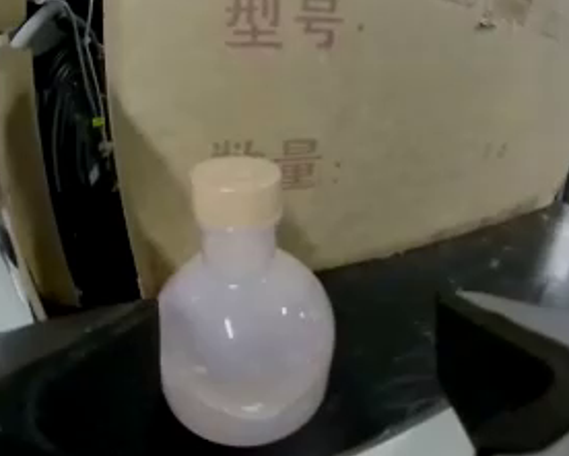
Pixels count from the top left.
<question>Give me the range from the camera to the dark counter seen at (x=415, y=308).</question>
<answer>about 19.0 cm</answer>
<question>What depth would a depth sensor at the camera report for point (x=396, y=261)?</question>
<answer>about 23.1 cm</answer>
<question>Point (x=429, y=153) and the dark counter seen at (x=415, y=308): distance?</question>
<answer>about 10.4 cm</answer>
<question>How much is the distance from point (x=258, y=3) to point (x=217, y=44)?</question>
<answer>about 2.7 cm</answer>
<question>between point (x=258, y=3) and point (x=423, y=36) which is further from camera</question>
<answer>point (x=423, y=36)</answer>
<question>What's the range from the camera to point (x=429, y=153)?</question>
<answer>about 19.8 cm</answer>
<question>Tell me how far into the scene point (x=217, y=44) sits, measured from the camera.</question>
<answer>about 12.4 cm</answer>
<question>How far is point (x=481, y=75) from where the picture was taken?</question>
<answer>about 17.1 cm</answer>
